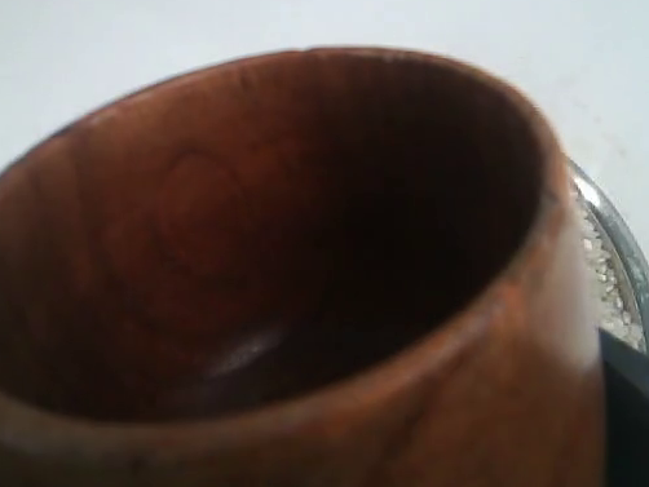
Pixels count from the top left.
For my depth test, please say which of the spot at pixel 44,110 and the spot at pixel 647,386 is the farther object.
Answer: The spot at pixel 44,110
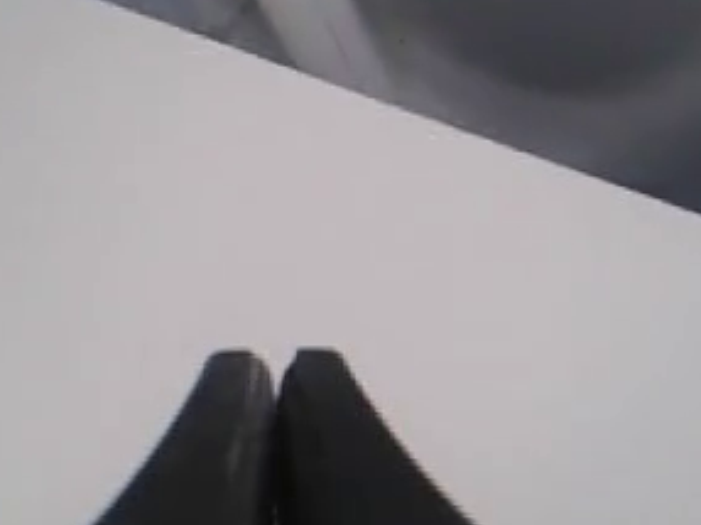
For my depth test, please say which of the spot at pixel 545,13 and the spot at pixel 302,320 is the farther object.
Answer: The spot at pixel 545,13
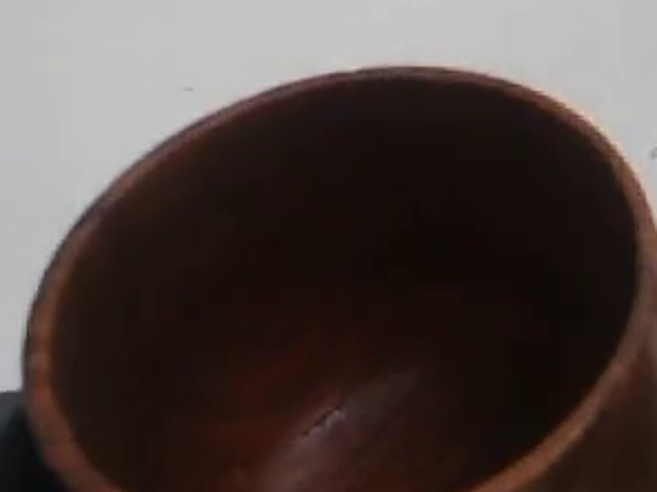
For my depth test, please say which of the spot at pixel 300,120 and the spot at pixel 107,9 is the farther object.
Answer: The spot at pixel 107,9
